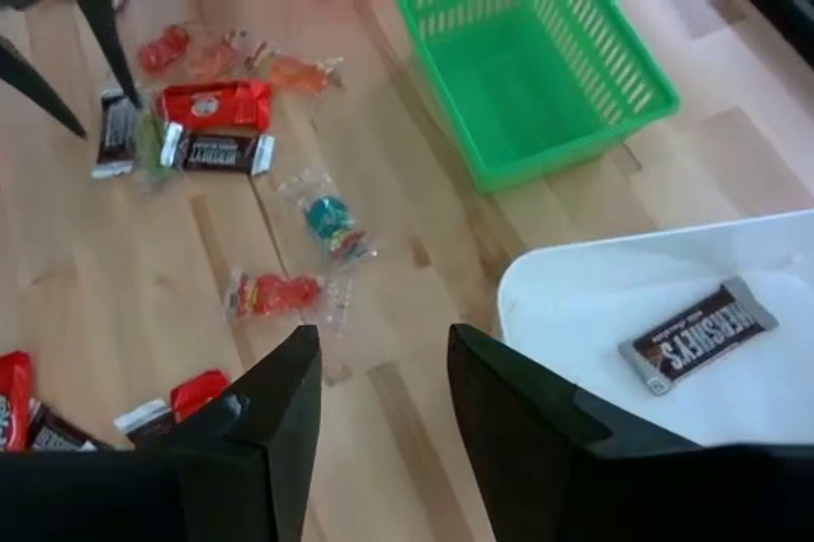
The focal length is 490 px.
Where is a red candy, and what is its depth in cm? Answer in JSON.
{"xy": [6, 378], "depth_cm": 30.2}
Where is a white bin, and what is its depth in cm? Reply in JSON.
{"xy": [588, 292], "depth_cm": 27.7}
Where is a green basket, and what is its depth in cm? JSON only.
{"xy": [549, 80], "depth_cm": 32.5}
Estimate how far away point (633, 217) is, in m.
0.295
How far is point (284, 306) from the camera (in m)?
0.302
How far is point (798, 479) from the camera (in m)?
0.036
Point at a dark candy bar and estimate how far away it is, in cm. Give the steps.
Position in the image: (725, 318)
Edges: (638, 371), (756, 300)
Span in pixels = √((756 − 638)² + (371 − 300)²) = 138 px
Physical span ≈ 7.7 cm
Distance from the camera = focal length × physical span / span in pixels = 490 × 7.7 / 138 = 27.3 cm
